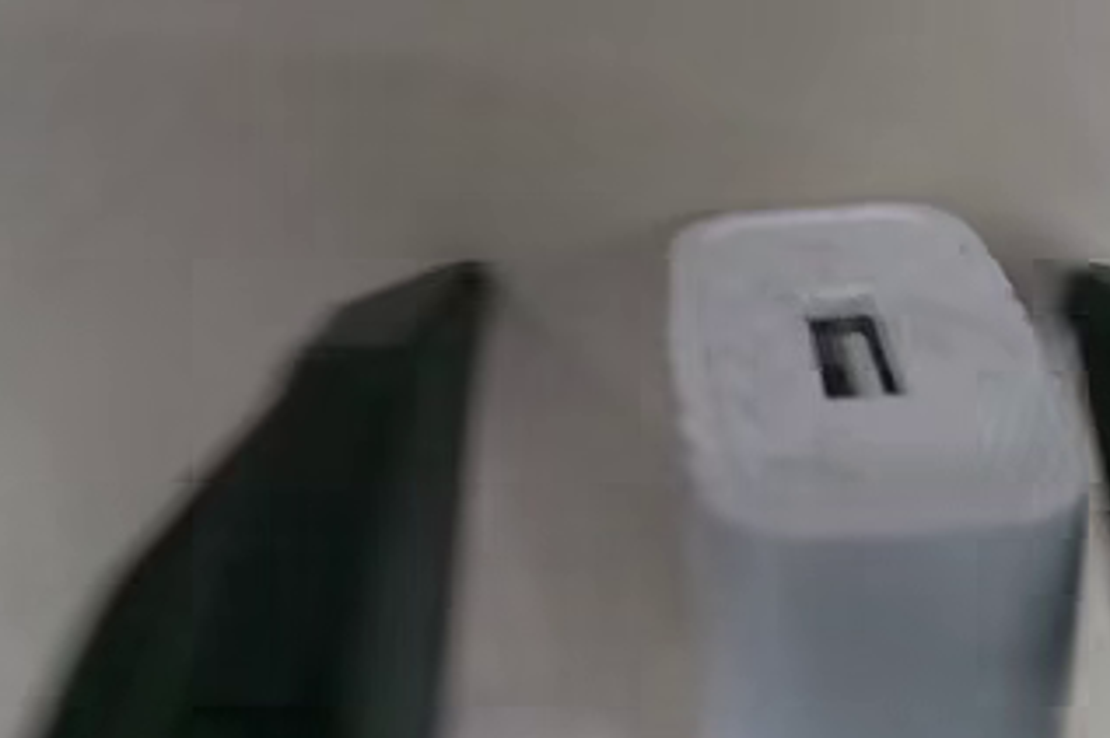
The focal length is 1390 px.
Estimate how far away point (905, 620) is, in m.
0.078
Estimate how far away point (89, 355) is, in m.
0.106
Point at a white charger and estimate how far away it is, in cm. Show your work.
Position in the image: (877, 550)
Edges: (702, 637), (1076, 610)
Size in the image = √((1076 − 702)² + (637 − 610)²) = 375 px
Physical size ≈ 2.2 cm
Depth = focal length × physical size / size in the image = 1390 × 2.2 / 375 = 8.2 cm
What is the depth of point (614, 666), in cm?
10.9
